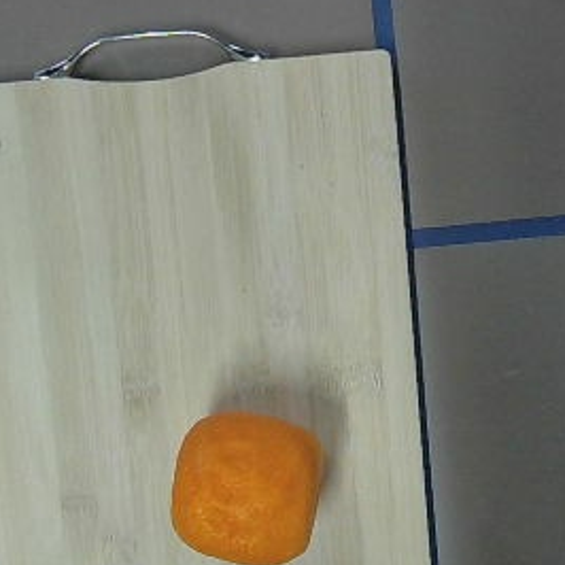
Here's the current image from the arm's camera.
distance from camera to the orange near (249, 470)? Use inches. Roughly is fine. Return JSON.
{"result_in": 18}
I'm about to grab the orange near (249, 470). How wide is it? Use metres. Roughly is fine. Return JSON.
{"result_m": 0.07}
